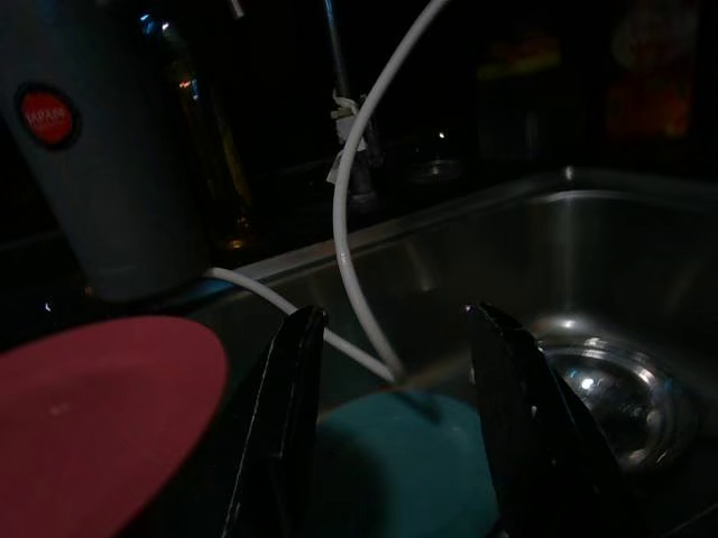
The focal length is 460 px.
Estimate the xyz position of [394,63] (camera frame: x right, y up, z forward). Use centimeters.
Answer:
(2.8, 16.8, 38.4)

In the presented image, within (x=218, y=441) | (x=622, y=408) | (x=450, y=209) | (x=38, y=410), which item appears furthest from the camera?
(x=450, y=209)

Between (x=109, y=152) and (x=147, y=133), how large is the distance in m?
0.03

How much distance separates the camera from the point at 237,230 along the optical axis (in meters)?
0.46

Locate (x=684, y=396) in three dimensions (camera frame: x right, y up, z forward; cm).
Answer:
(27.7, -11.4, 39.0)

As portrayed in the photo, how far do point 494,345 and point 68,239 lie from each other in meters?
0.39

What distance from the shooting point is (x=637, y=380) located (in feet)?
1.37

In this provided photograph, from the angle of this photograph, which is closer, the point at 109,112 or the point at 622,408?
the point at 109,112

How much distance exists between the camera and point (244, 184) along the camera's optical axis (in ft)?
1.49

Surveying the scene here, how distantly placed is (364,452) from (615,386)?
24.8cm

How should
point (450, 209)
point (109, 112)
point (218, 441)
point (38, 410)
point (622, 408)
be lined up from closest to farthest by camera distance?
point (218, 441), point (38, 410), point (109, 112), point (622, 408), point (450, 209)

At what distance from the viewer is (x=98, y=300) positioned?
409 mm

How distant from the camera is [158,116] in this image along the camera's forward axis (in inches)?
14.62

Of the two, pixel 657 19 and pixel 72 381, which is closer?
pixel 72 381

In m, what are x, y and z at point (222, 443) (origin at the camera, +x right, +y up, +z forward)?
(-0.020, -0.026, 0.065)

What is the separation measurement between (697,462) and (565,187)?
0.30 metres

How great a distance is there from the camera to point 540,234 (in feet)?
1.75

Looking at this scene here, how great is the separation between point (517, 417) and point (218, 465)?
4.6 centimetres

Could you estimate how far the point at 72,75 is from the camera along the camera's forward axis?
31.7 centimetres

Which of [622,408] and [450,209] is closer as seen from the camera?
[622,408]

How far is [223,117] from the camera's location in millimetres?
427

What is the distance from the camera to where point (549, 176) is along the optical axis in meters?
0.55

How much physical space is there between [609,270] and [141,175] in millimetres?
479
